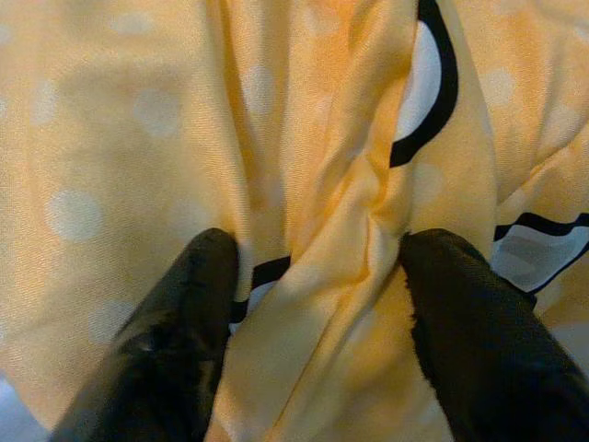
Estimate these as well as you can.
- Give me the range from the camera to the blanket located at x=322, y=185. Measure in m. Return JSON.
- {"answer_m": 0.101}
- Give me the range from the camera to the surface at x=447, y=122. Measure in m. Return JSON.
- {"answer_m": 0.101}
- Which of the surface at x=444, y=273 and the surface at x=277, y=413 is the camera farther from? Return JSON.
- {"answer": "surface at x=277, y=413"}
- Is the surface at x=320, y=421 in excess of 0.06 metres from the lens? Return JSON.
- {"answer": true}
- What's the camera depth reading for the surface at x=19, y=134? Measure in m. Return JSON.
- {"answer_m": 0.094}
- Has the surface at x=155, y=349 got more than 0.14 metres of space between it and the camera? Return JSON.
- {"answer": false}
